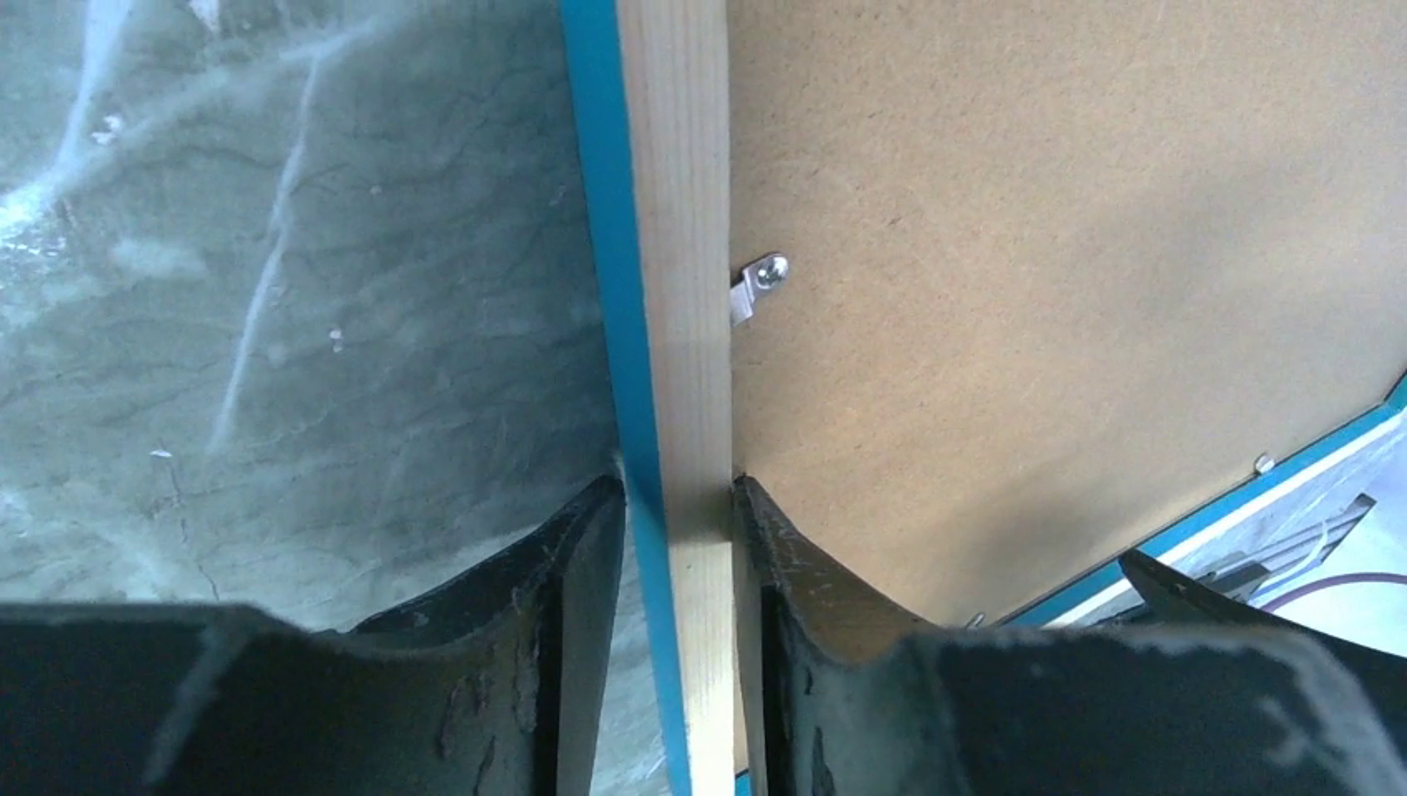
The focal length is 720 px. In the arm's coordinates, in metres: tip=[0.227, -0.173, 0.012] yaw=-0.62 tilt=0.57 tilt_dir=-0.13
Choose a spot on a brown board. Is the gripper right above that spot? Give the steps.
Brown board: at (1072, 189)
Where the gripper would land: (672, 486)
Offset right in the image ≈ 0.094 m
Offset up in the image ≈ 0.050 m
Image right, in the arm's axes = (cos(yaw), sin(yaw)) = (cos(-0.62), sin(-0.62)) = (0.814, -0.581)
Image up, in the arm's axes = (-sin(yaw), cos(yaw)) = (0.581, 0.814)
Move = offset right × image right + offset up × image up = 0.094 × (0.814, -0.581) + 0.050 × (0.581, 0.814) = (0.106, -0.014) m
Target = tip + move = (0.227, -0.173) + (0.106, -0.014) = (0.333, -0.187) m
Distance to move = √(0.106² + (-0.014)²) = 0.107 m
Lined up (within 0.02 m)? 0.107 ≥ 0.02, so no
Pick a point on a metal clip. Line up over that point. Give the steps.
Metal clip: at (764, 274)
Where the gripper would land: (672, 486)
Offset right in the image ≈ 0.018 m
Offset up in the image ≈ 0.046 m
Image right, in the arm's axes = (cos(yaw), sin(yaw)) = (cos(-0.62), sin(-0.62)) = (0.814, -0.581)
Image up, in the arm's axes = (-sin(yaw), cos(yaw)) = (0.581, 0.814)
Move = offset right × image right + offset up × image up = 0.018 × (0.814, -0.581) + 0.046 × (0.581, 0.814) = (0.041, 0.027) m
Target = tip + move = (0.227, -0.173) + (0.041, 0.027) = (0.268, -0.146) m
Distance to move = √(0.041² + 0.027²) = 0.049 m
Lined up before the move (within 0.02 m)? 0.049 ≥ 0.02, so no
